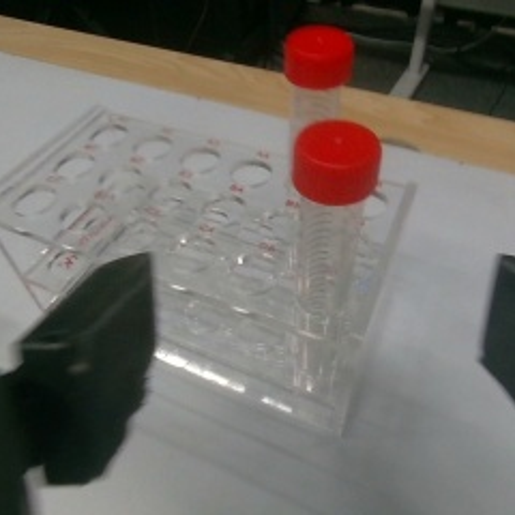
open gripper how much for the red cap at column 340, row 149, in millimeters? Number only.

20

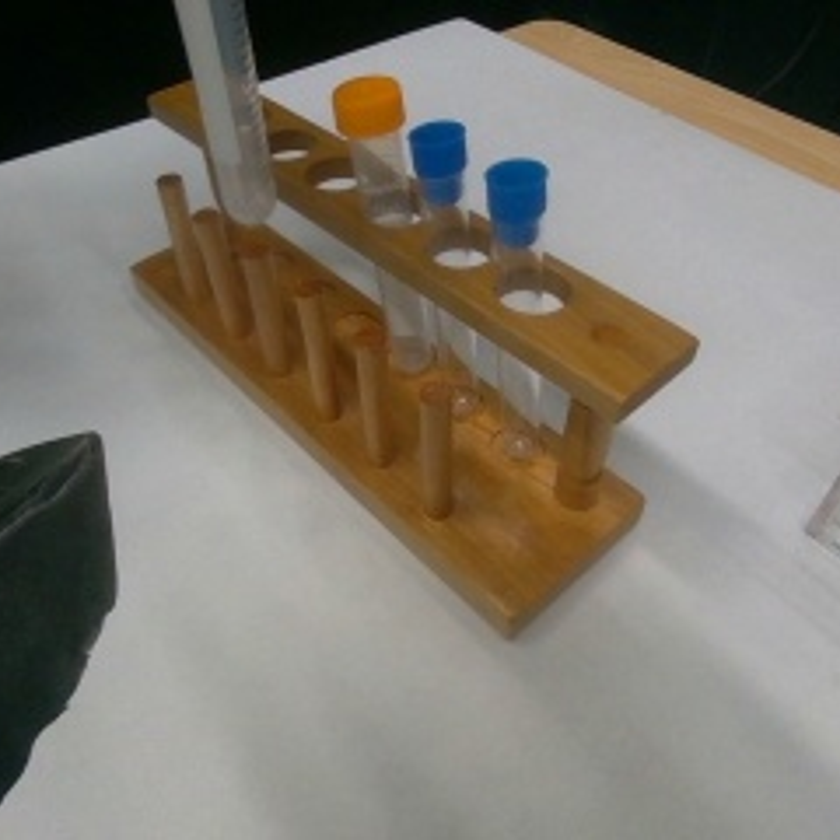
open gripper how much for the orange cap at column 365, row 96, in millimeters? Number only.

18

